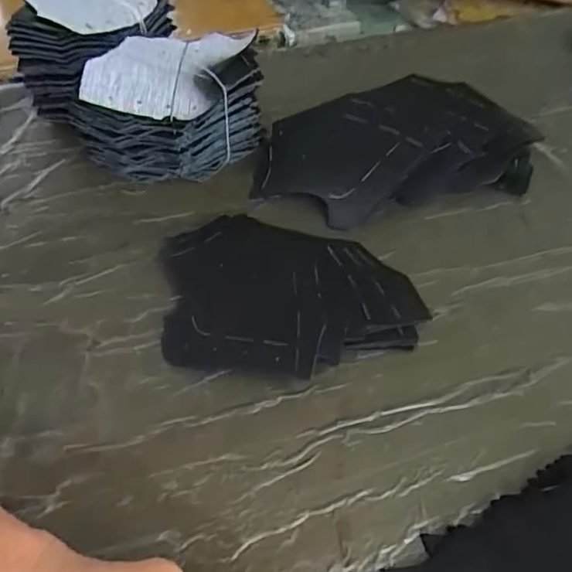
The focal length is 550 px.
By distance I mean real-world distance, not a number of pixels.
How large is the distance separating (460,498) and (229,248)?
0.222 meters

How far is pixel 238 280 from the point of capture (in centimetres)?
38.2

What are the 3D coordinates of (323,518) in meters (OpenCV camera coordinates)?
(0.021, 0.129, 0.306)

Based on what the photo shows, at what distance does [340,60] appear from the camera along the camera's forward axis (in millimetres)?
631

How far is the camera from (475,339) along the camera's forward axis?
38.8 cm

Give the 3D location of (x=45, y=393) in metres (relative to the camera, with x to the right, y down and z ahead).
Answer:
(-0.151, 0.067, 0.344)

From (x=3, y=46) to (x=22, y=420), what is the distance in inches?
32.74

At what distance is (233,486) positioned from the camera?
0.313m

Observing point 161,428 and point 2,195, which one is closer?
point 161,428

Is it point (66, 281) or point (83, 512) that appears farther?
point (66, 281)

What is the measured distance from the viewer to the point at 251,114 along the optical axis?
484mm

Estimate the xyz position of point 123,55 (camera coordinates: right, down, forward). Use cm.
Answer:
(-13.0, -18.4, 43.8)

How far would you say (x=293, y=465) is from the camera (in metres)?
0.323

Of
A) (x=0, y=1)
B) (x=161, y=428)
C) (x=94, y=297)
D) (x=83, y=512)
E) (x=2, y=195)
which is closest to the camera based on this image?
(x=83, y=512)

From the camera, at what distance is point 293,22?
2.288 feet

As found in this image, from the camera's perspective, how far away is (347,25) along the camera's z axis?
27.62 inches

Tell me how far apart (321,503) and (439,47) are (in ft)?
1.785

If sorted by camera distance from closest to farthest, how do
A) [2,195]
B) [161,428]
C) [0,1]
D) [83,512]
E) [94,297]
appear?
1. [83,512]
2. [161,428]
3. [94,297]
4. [2,195]
5. [0,1]

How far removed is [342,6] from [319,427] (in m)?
0.601

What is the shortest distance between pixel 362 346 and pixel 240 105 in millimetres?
233

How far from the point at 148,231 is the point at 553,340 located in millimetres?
315

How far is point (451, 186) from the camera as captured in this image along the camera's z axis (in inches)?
18.98

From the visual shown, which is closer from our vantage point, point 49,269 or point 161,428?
point 161,428
